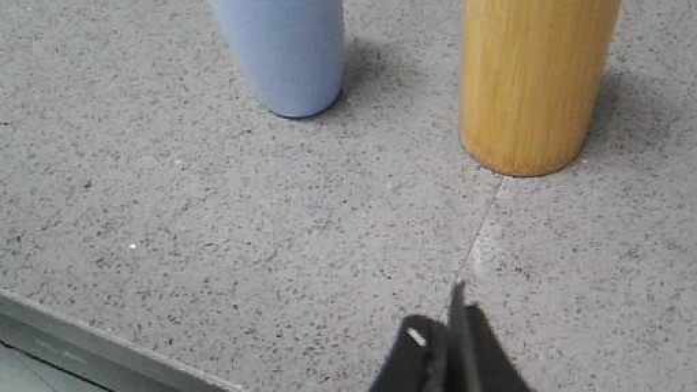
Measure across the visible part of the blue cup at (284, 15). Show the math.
Physical span ~ 7.0 cm
Edges: (219, 21), (343, 11)
Apparent span = sqrt((343 - 219)**2 + (21 - 11)**2) = 124 px
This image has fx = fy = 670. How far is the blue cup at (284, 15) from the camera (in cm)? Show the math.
Distance = focal length * physical span / apparent span = 670 * 7.0 / 124 = 37.8 cm
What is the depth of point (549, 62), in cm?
33.7
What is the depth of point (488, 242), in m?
0.38
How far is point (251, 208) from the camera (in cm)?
39.6
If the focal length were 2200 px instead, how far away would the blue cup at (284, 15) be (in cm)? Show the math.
Distance = focal length * physical span / apparent span = 2200 * 7.0 / 124 = 124.2 cm
